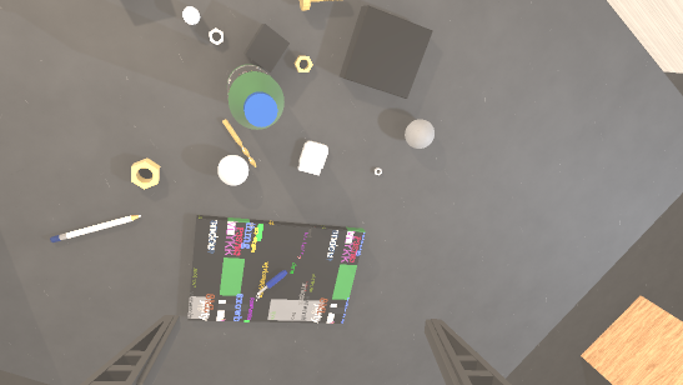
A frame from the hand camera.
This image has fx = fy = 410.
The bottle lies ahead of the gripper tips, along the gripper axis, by 28.0cm.
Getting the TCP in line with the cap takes 13.3cm to the left and 12.2cm up.
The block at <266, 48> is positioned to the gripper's left.
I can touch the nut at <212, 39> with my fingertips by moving 11.5cm to the left, 9.8cm up and 42.0cm forward.
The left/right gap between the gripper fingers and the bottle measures 4.8cm to the left.
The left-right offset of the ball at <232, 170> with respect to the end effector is 9.8cm to the left.
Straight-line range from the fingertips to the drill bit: 44.8cm.
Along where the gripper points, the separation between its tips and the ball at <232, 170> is 40.4cm.
